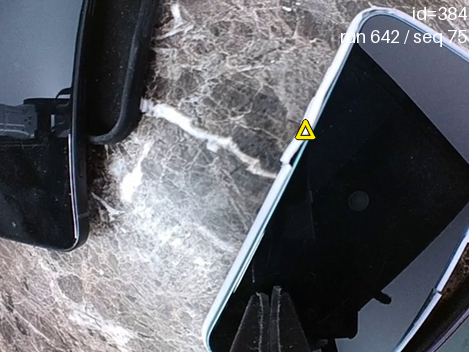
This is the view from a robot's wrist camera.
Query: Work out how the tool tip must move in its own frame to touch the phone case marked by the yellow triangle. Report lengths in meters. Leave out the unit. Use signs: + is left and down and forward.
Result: [-0.011, -0.053, +0.026]
